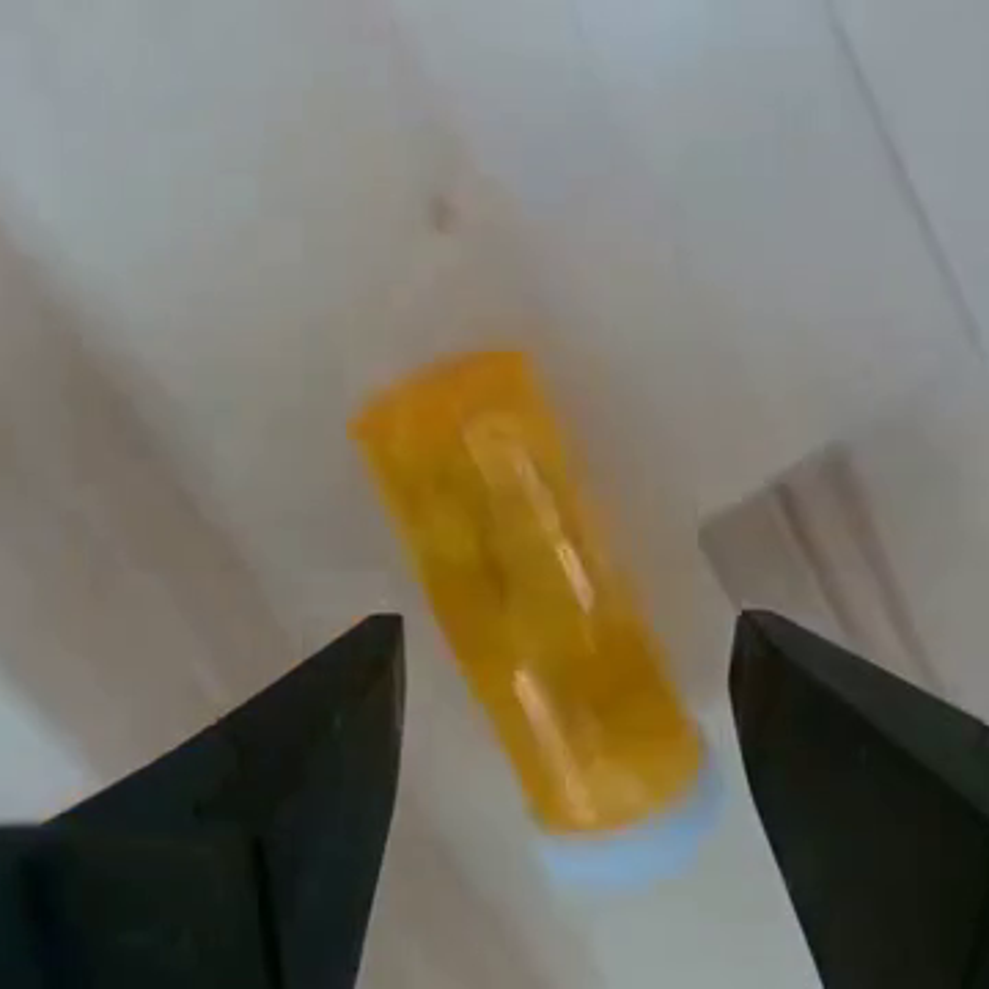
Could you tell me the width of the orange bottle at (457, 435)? roughly 2.4 centimetres
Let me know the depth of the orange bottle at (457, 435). roughly 10.6 centimetres
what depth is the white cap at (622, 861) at roughly 14.0 centimetres
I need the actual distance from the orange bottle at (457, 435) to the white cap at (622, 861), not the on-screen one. roughly 7.6 centimetres
